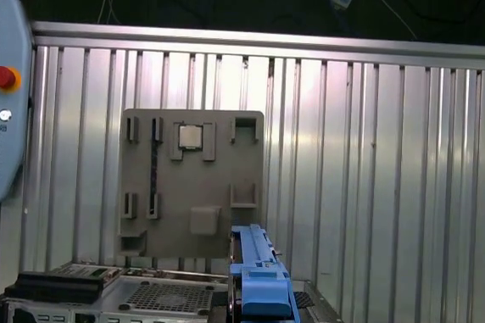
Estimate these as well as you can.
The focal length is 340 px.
To fit around the grey moulded plastic tray, the fingers should spread 20.7 centimeters.
The grey moulded plastic tray has a depth from the camera of 49.5 centimeters.
